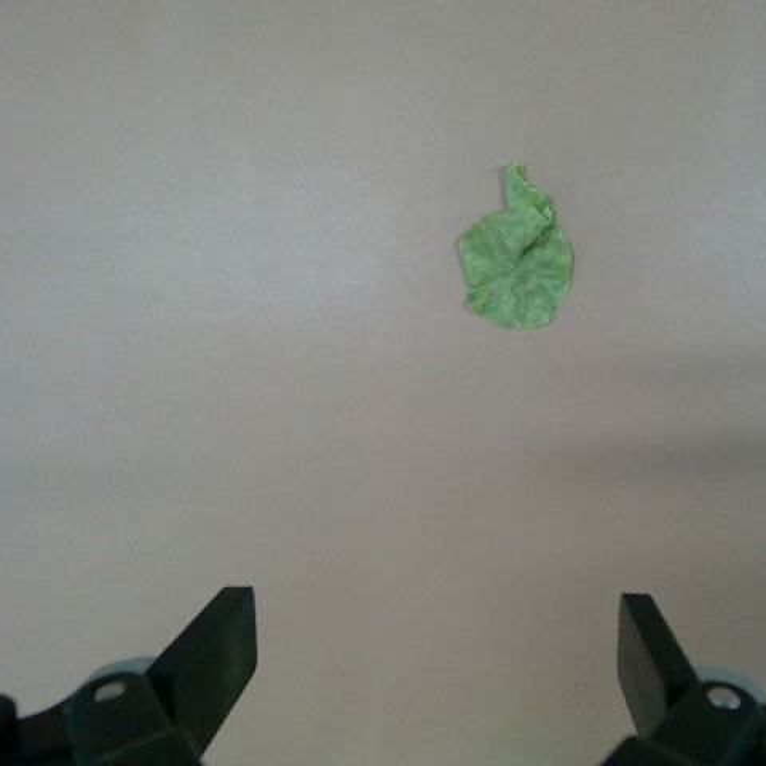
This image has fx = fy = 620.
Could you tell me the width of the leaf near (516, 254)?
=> 10.6 cm
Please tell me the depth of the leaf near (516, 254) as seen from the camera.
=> 58.3 cm
